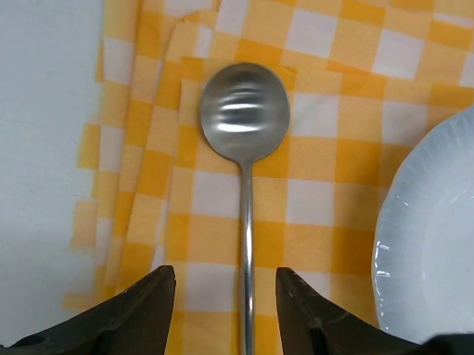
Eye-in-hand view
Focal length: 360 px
side shift to align with the orange-and-white checked cloth @ x=374, y=71: right 8 centimeters
distance, fingertips to the white plate @ x=454, y=268: 13 centimeters
end effector to the orange-and-white checked cloth @ x=374, y=71 axial: 11 centimeters
